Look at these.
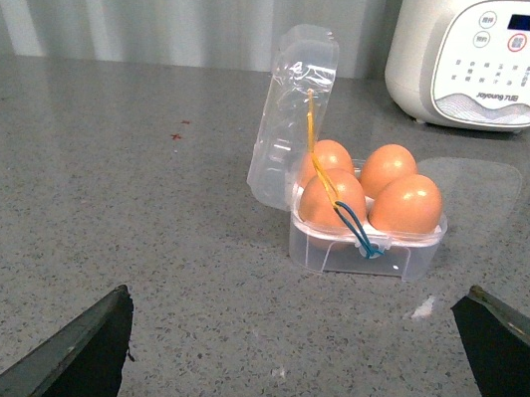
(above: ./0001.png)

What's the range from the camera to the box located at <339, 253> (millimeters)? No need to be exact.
Roughly 247 millimeters.
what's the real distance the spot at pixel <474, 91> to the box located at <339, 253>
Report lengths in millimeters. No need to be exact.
They're about 325 millimeters apart.
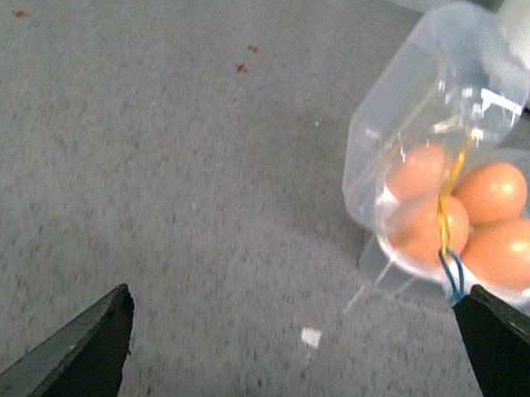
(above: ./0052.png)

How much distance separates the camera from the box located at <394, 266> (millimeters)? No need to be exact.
About 217 millimeters from the camera.
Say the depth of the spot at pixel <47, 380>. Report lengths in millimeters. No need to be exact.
Roughly 65 millimeters.
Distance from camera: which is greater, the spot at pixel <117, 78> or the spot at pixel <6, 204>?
the spot at pixel <117, 78>
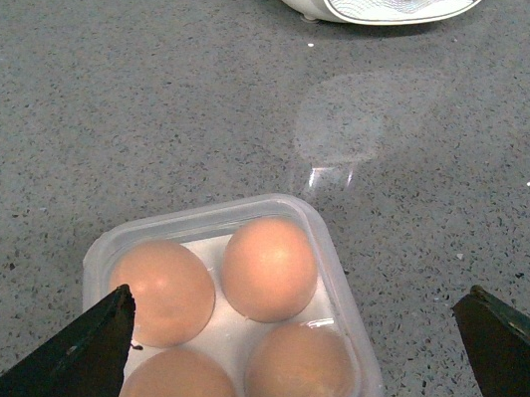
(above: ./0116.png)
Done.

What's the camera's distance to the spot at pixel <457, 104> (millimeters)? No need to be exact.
Around 302 millimeters.
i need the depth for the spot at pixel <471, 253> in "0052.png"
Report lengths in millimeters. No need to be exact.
Roughly 219 millimeters from the viewpoint.
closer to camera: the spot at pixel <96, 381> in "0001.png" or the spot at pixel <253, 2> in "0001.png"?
Should be the spot at pixel <96, 381> in "0001.png".
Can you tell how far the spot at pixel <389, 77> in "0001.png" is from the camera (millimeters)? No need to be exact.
555 millimeters from the camera.
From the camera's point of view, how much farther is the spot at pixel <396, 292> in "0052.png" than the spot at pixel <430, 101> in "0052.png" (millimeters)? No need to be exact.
76 millimeters more distance.
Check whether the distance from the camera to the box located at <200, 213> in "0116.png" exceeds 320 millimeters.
No.
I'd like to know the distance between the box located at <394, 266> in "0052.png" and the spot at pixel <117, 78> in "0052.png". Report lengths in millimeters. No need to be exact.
Looks like 264 millimeters.
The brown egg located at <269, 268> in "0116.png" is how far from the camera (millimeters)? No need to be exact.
Depth: 149 millimeters.
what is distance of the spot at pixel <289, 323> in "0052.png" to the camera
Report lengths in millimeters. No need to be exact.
Depth: 207 millimeters.
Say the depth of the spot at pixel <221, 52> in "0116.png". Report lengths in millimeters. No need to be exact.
Close to 326 millimeters.
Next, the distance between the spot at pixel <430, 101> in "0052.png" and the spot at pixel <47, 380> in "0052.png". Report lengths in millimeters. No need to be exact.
Somewhere around 150 millimeters.
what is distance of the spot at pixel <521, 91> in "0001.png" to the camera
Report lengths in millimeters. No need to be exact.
Its depth is about 452 millimeters.
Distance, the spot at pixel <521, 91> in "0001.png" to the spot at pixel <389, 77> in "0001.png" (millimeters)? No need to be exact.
Somewhere around 163 millimeters.
